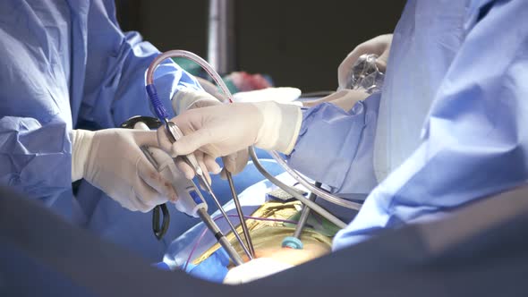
Depth reading at the white latex glove at (235,128)? Tell me briefly.
=> The camera is separated from the white latex glove at (235,128) by 128 centimetres.
